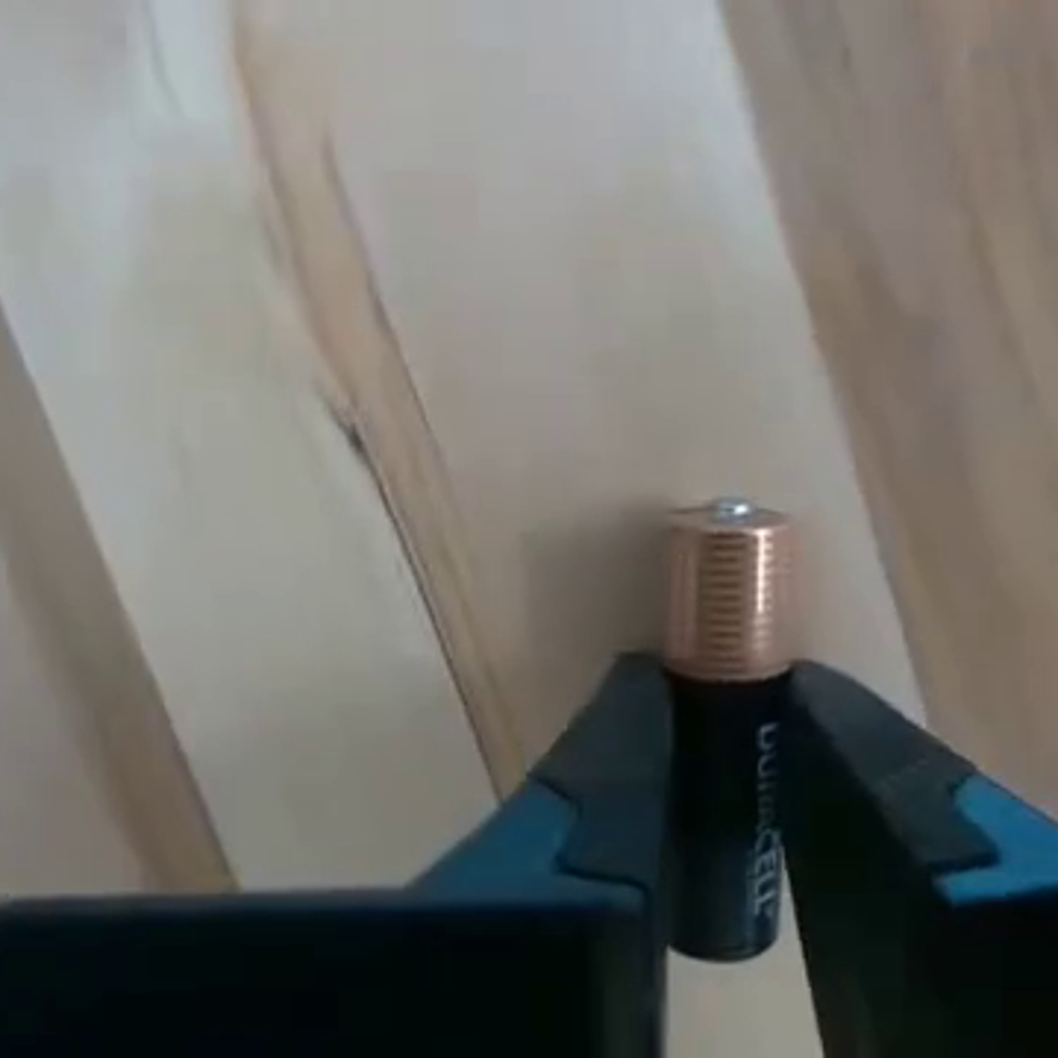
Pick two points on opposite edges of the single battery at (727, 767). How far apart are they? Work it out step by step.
Actual span ≈ 4.6 cm
Opposite edges: (727, 501), (727, 959)
Span in pixels = 959 - 501 = 458 px
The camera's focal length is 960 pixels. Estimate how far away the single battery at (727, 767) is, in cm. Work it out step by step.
Depth = focal length × actual span / span in pixels = 960 × 4.6 / 458 = 9.6 cm
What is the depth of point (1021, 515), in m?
0.093
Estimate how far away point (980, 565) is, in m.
0.094
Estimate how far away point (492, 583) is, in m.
0.096
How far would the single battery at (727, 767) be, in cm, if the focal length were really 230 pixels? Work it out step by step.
Depth = focal length × actual span / span in pixels = 230 × 4.6 / 458 = 2.3 cm
